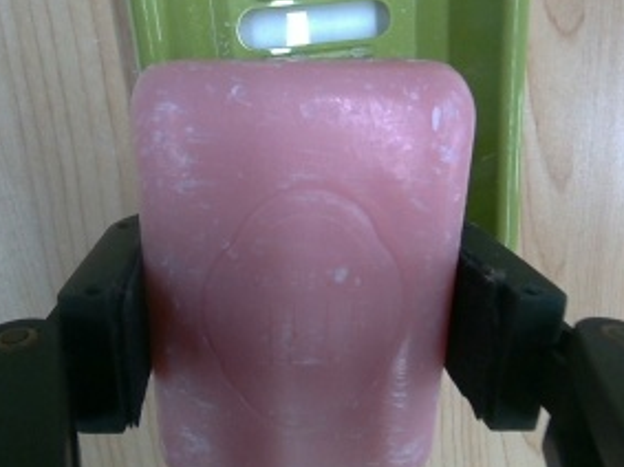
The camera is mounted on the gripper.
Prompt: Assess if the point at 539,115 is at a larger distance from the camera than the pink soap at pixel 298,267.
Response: Yes.

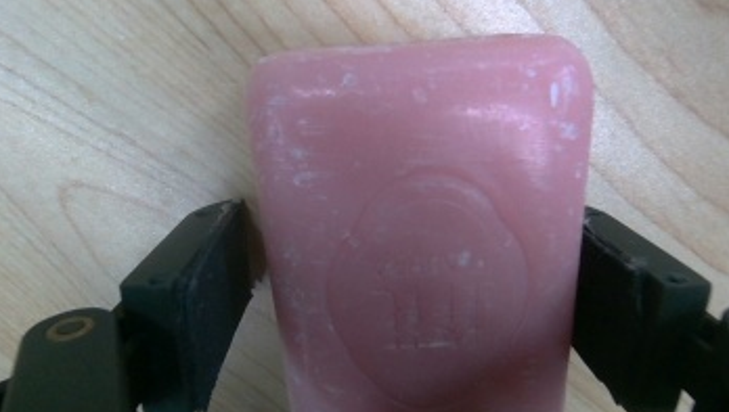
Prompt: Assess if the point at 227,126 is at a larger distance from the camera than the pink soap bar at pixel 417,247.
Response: Yes.

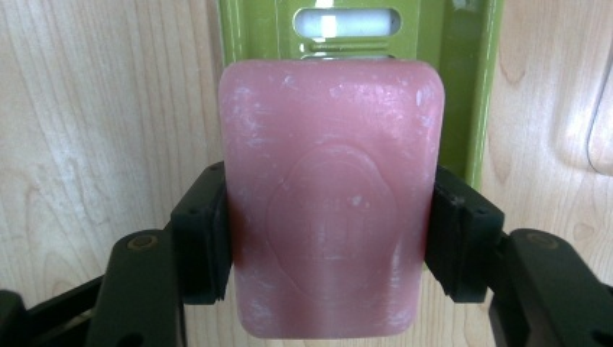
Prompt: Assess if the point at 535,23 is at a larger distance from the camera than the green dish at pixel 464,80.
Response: Yes.

